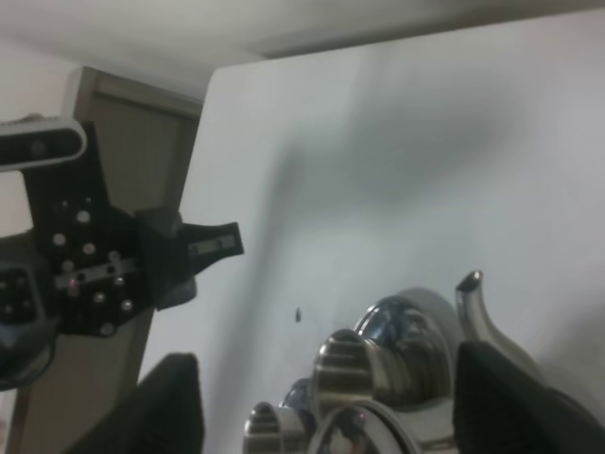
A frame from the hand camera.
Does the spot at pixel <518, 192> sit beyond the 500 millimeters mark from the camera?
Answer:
no
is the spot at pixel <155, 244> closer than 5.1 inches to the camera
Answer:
no
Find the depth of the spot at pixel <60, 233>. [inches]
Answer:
11.1 inches
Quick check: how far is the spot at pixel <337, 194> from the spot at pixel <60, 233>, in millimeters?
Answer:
221 millimeters
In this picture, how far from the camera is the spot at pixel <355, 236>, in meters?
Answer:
0.412 meters
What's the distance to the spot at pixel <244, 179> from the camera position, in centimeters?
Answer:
63.3 centimeters
